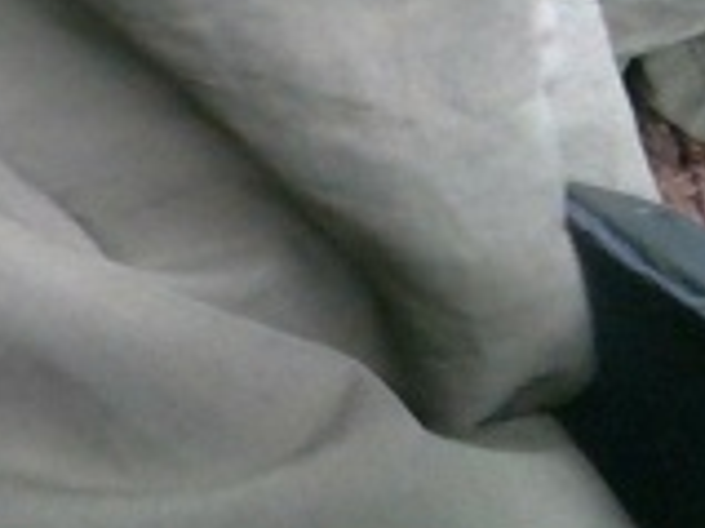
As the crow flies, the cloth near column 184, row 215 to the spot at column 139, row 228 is 0.4 centimetres.
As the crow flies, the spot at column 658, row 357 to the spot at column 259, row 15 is 4.2 centimetres.
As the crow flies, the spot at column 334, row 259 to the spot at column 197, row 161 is 1.5 centimetres.
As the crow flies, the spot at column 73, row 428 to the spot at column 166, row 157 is 2.4 centimetres.
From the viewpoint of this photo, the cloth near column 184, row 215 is 8.3 centimetres away.
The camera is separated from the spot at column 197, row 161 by 8.2 centimetres.
